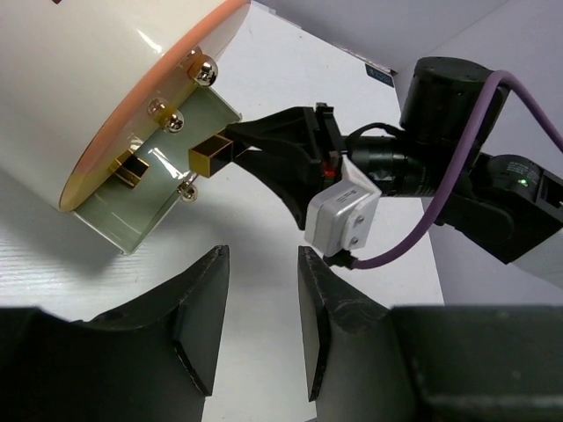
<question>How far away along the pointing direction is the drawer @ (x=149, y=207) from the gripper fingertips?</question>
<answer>13.7 cm</answer>
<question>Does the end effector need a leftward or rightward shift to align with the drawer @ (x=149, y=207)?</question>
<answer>Left</answer>
